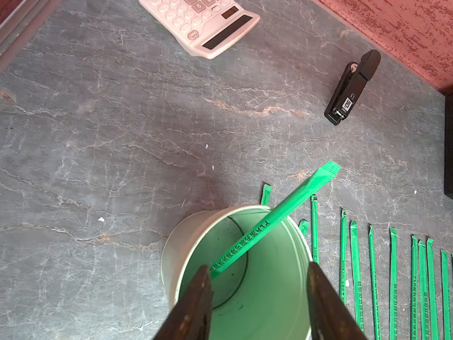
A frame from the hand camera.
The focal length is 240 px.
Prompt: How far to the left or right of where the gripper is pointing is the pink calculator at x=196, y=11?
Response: left by 91 mm

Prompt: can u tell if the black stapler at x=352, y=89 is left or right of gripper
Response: right

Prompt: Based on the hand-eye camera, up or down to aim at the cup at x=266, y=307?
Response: down

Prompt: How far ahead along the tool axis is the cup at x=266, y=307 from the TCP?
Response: roughly 69 mm

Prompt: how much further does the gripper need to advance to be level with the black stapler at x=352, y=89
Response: roughly 348 mm

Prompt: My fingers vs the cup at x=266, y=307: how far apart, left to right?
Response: right by 8 mm

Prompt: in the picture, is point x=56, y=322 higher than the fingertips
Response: no

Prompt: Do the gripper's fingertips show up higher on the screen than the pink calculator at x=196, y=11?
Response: no

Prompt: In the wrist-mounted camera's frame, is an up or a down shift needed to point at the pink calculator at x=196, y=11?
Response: up

